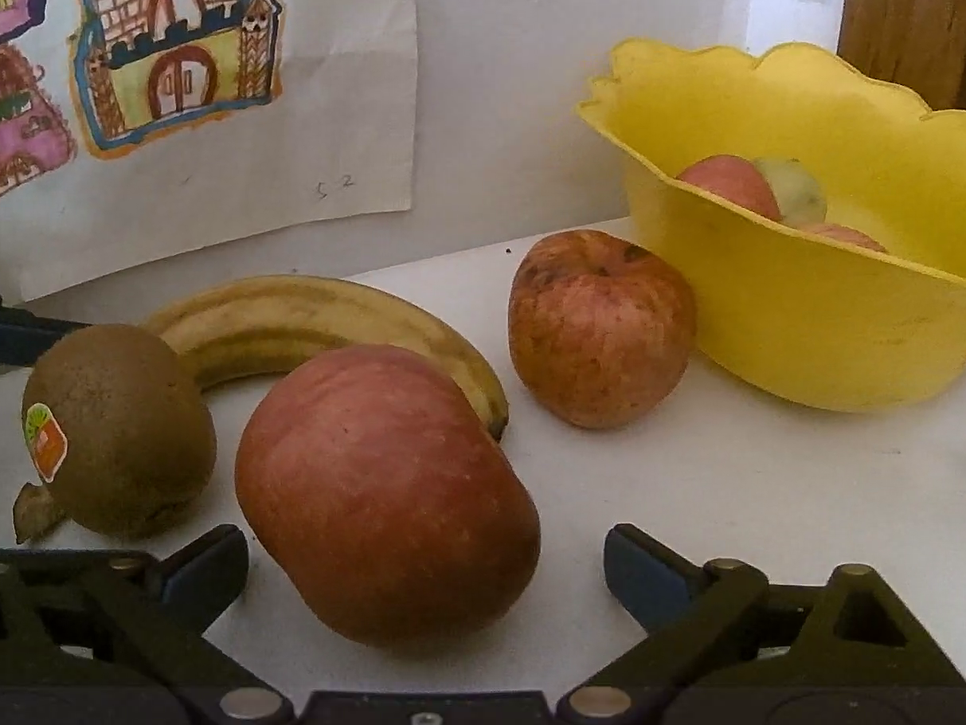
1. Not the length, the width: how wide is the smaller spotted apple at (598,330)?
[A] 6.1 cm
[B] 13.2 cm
A
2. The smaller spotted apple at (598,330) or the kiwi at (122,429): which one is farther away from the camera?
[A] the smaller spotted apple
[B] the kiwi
A
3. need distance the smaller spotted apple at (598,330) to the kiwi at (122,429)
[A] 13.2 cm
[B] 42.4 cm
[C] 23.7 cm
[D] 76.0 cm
A
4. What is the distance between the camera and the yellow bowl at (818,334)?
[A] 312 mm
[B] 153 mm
B
